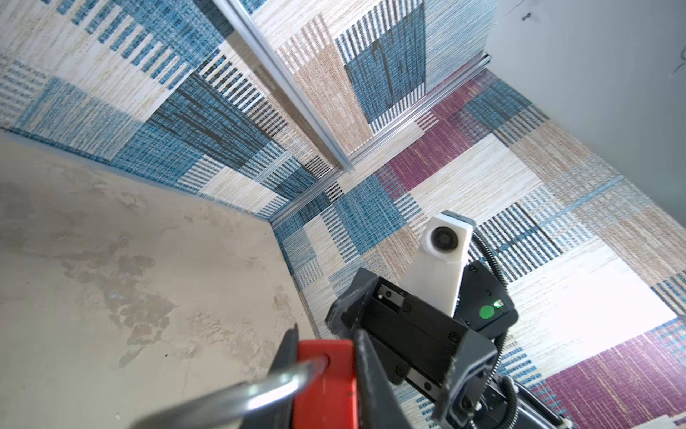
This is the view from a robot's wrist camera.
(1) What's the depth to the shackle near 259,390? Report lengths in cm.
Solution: 6.2
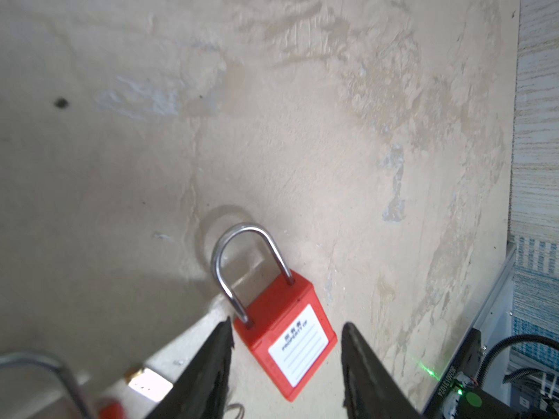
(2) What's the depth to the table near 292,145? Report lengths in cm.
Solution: 12.0
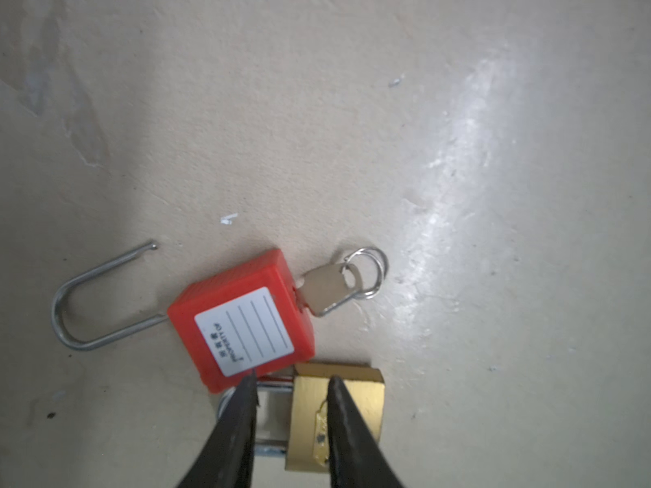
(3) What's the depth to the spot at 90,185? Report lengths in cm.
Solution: 9.9
